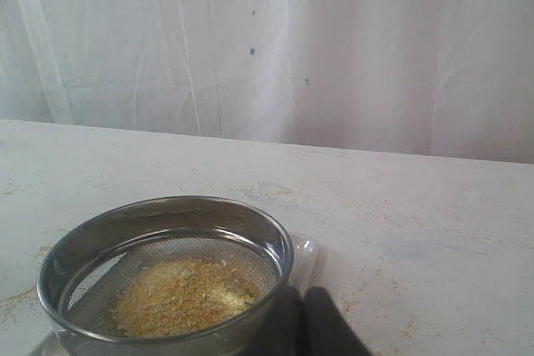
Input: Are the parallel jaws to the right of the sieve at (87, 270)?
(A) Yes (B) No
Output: (A) Yes
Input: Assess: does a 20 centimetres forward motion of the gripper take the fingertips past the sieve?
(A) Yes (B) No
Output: (B) No
